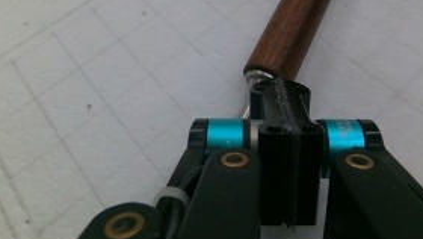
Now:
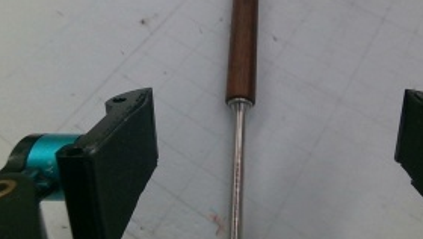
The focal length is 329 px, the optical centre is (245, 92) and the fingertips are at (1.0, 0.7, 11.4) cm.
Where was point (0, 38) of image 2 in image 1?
out of view
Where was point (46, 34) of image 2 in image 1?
out of view
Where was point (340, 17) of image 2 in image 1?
out of view
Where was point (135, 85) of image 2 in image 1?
[101, 23]
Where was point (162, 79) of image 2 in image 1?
[138, 20]
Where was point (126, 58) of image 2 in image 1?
out of view
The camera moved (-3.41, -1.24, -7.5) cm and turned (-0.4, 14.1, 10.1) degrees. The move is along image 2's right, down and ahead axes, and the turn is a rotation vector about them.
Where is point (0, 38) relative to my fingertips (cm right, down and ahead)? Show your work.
Same point in image 1: out of view, so can't triangulate
Estimated depth ≈ 20.9 cm
Right of the camera ≈ -15.7 cm
Down from the camera ≈ -3.5 cm
Offset = (right, down, depth) - fingertips = (-15.7, -3.5, 20.9) - (1.0, 0.7, 11.4) = (-16.7, -4.2, 9.5) cm
Is that point where the fingertips would close? no
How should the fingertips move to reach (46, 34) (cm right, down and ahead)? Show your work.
Same point in image 1: out of view, so can't triangulate
Estimated depth ≈ 21.3 cm
Right of the camera = (x - centre x) * depth / focal length = (46 - 245) * 21.3 / 329 = -12.9 cm
Down from the camera = (y - centre y) * depth / focal length = (34 - 92) * 21.3 / 329 = -3.8 cm
Offset = (right, down, depth) - fingertips = (-12.9, -3.8, 21.3) - (1.0, 0.7, 11.4) = (-13.9, -4.5, 9.9) cm
Is that point where the fingertips would close? no
